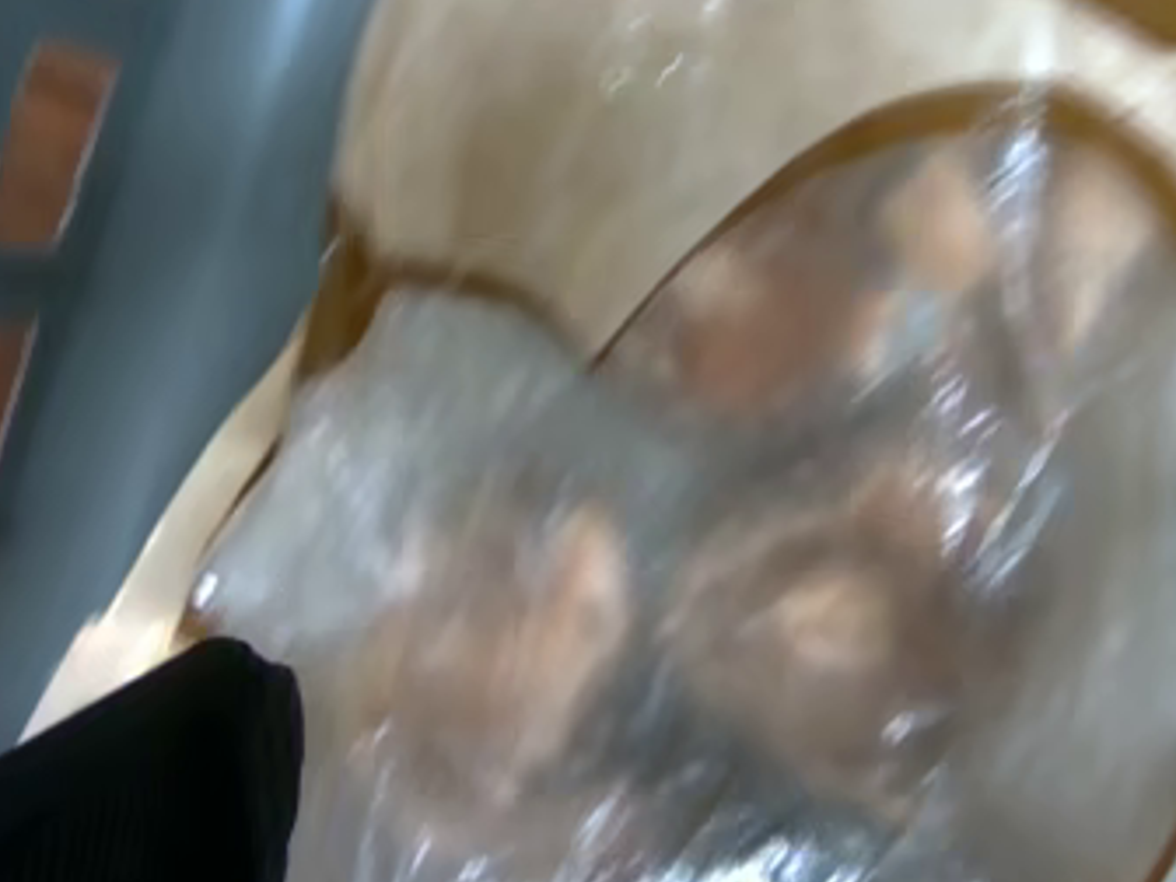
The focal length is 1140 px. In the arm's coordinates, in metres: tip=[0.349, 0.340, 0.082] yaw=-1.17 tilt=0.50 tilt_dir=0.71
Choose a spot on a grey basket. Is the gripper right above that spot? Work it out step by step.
Grey basket: pixel (152, 302)
Going straight down, the gripper lands at: (782, 616)
Gap right in the picture: about -0.092 m
Gap up in the picture: about 0.035 m
Picture right, in the arm's axes = (cos(yaw), sin(yaw)) = (cos(-1.17), sin(-1.17)) = (0.390, -0.921)
Picture up, in the arm's axes = (-sin(yaw), cos(yaw)) = (0.921, 0.390)
Move = gap right * picture right + gap up * picture up = -0.092 * (0.390, -0.921) + 0.035 * (0.921, 0.390) = (-0.004, 0.098) m
Goal = tip + move = (0.349, 0.340) + (-0.004, 0.098) = (0.345, 0.438) m
Distance to move = sqrt((-0.004)^2 + 0.098^2) = 0.098 m
Lined up (within 0.02 m)? 0.098 >= 0.02, so no
